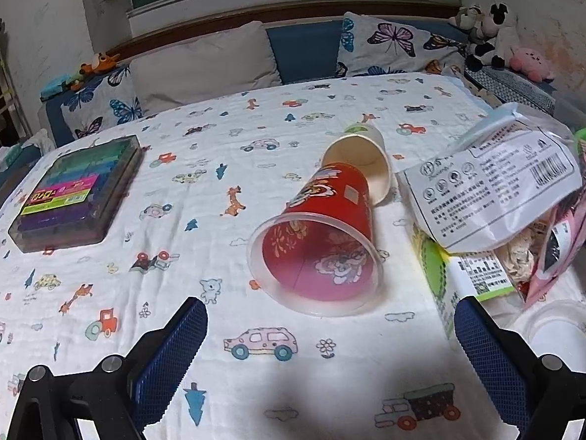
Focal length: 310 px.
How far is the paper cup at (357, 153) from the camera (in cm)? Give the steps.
Actual size ≈ 6.4 cm
Edges: (338, 138), (391, 181)
Apparent size = √((391 − 338)² + (181 − 138)²) = 68 px
Distance = focal length × actual size ÷ apparent size = 310 × 6.4 ÷ 68 = 29.2 cm
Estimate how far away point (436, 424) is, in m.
0.153
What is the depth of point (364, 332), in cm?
20.9
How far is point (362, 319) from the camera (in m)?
0.217
